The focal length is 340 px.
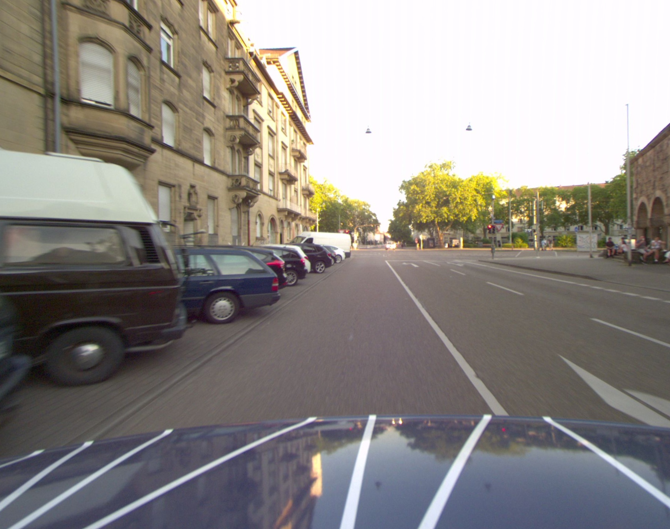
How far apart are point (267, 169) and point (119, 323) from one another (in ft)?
88.0

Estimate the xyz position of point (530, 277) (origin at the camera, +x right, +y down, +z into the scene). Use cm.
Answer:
(863, 58, 1407)

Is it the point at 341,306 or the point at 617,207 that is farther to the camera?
the point at 617,207

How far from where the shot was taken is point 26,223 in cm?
380

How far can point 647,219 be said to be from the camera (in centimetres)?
1959

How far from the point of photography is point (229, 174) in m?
21.6

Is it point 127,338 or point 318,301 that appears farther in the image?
point 318,301

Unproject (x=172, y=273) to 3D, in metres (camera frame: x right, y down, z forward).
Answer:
(-2.18, 0.11, 4.94)

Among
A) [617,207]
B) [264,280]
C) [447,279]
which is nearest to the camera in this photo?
[264,280]

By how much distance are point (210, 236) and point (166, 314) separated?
1618 cm

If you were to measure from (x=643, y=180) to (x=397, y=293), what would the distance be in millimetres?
19878

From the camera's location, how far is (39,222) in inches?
151

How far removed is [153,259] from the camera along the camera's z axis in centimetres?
415

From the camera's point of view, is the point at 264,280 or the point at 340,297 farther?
the point at 340,297

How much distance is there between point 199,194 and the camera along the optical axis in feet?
59.8

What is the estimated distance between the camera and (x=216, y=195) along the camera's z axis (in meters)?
20.1

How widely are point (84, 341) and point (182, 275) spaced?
1.20m

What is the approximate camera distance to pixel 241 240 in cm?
2368

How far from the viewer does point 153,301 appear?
13.4 ft

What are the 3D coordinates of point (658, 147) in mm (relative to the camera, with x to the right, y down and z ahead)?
(17753, -6403, 16327)

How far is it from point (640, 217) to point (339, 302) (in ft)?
73.6

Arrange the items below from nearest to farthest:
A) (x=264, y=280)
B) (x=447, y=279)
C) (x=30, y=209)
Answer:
(x=30, y=209)
(x=264, y=280)
(x=447, y=279)

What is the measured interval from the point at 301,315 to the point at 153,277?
4.42 m
